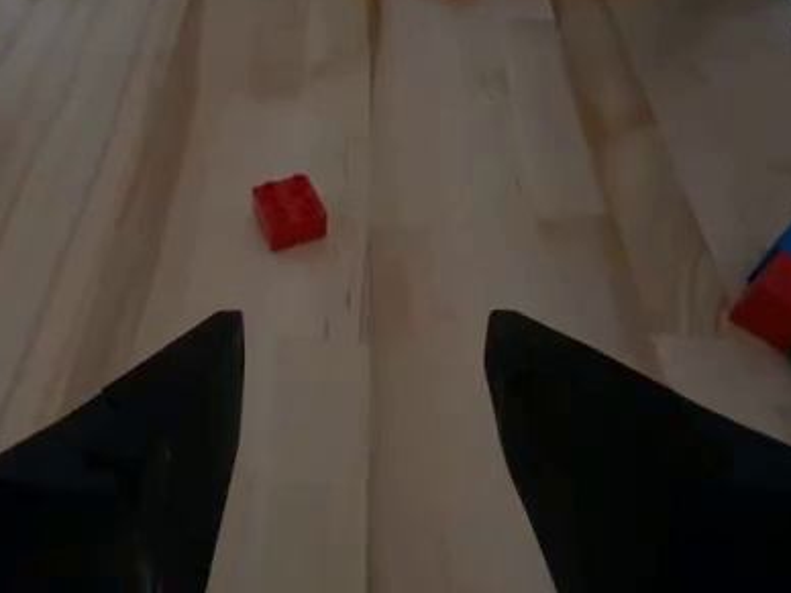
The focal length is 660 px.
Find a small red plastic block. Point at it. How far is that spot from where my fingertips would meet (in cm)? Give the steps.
Where the fingertips would meet: at (375, 346), depth: about 11.0 cm
Small red plastic block: at (290, 206), depth: about 34.9 cm
Ahead = object depth - fingertip depth = 34.9 - 11.0 = 23.9 cm
Right of the fingertips: about -2.3 cm
Down from the fingertips: about -3.2 cm
Distance = sqrt(ahead^2 + right^2 + down^2) = sqrt(23.9^2 + (-2.3)^2 + (-3.2)^2) = 24.2 cm
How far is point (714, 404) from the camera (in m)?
0.302
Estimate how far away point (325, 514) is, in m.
0.270
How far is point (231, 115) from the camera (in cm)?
42.5
